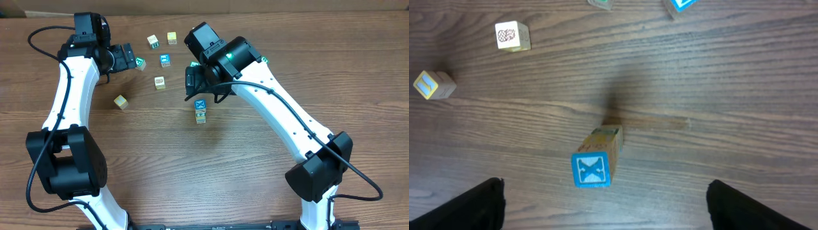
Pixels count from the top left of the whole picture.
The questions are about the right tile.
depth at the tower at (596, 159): 165 millimetres
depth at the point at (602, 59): 275 millimetres
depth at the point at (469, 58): 303 millimetres
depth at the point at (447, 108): 319 millimetres
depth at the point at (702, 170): 277 millimetres
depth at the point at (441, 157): 334 millimetres
